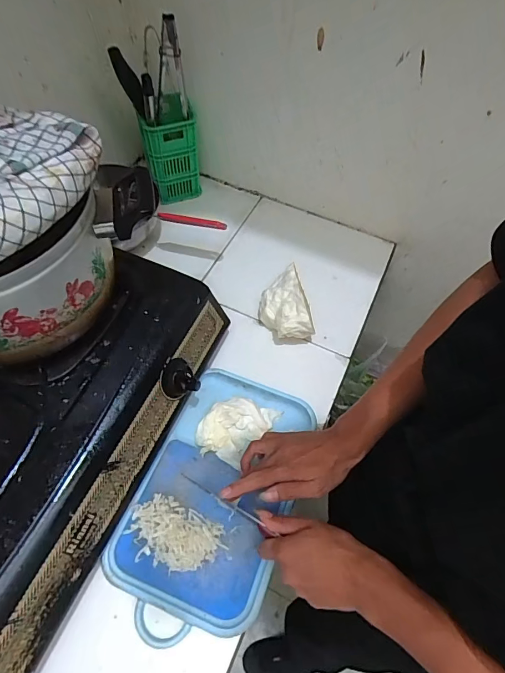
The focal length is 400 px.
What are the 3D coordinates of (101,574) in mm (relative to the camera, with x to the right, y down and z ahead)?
(-186, 293, 488)

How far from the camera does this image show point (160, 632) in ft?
1.518

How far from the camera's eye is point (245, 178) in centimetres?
87.8

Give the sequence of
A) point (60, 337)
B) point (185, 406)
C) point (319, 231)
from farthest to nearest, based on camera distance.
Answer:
point (319, 231)
point (185, 406)
point (60, 337)

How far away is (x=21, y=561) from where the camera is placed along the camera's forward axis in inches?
15.61

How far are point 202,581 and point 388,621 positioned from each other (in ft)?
0.717

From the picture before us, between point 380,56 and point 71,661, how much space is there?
958 mm

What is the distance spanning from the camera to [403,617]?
34.1 centimetres

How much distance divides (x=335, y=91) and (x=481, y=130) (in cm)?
29.5

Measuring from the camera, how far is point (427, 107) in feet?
2.015

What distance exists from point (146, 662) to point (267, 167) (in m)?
0.839

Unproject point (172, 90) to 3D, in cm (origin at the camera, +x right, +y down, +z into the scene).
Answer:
(-14.4, -44.2, 70.9)

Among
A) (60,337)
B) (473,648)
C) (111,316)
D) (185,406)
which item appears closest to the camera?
(473,648)

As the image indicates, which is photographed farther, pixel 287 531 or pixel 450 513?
pixel 287 531

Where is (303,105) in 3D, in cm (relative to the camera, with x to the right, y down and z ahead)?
(9.9, -44.4, 76.1)

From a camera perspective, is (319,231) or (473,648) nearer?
(473,648)

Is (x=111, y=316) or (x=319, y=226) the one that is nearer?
(x=111, y=316)

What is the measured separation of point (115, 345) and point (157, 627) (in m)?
0.341

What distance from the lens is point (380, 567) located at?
0.376 m

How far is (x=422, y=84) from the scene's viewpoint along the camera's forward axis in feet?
1.952

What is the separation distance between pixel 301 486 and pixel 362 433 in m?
0.097

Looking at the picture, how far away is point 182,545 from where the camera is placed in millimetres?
481

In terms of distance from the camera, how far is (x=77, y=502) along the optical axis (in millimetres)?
439
